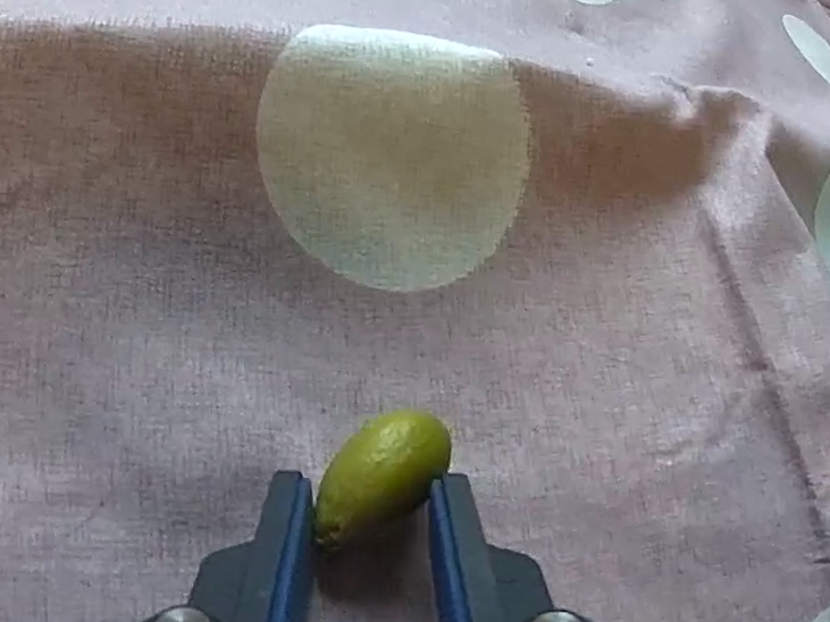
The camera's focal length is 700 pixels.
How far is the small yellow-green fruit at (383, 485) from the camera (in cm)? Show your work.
Physical span ≈ 1.7 cm
Opposite edges: (343, 445), (410, 512)
Span in the image = √((410 - 343)² + (512 - 445)²) = 95 px
Depth = focal length × physical span / span in the image = 700 × 1.7 / 95 = 12.5 cm
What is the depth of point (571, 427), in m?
0.15
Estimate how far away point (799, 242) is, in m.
0.17
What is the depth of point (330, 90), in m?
0.15
